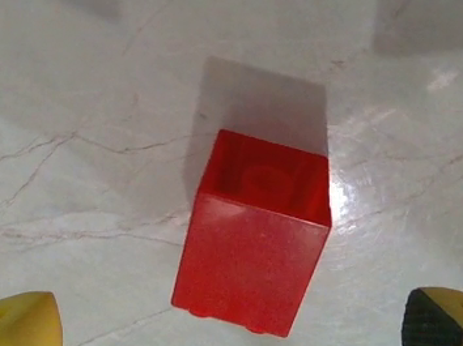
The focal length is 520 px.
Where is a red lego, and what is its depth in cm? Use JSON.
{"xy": [260, 223], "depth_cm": 11.8}
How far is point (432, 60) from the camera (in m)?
0.127
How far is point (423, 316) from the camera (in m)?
0.085
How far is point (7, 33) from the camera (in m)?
0.141
